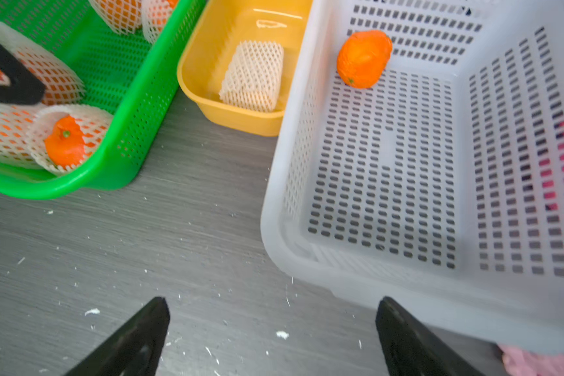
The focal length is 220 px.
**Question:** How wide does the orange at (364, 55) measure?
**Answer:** 6.0 centimeters

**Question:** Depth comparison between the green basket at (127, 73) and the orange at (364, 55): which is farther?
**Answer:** the green basket

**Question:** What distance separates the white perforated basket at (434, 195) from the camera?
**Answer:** 27.3 centimeters

